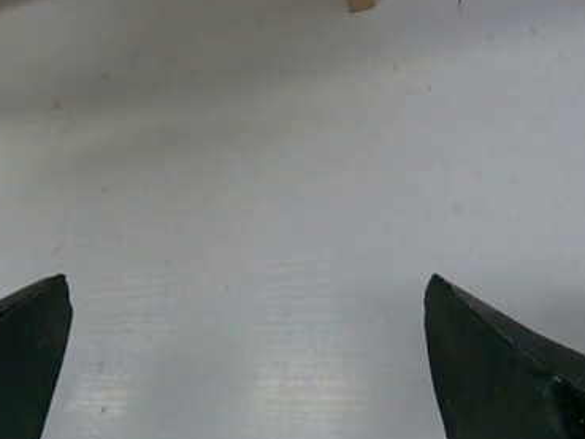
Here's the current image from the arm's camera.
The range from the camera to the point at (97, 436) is 299 millimeters.
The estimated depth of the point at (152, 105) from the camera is 378 millimeters.
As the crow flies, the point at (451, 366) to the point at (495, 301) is 155 millimeters.
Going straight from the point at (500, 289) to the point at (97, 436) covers 202 millimeters.
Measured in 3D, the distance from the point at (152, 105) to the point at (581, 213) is 244 millimeters.
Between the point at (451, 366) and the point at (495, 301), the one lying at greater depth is the point at (495, 301).
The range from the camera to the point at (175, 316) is 314 millimeters.
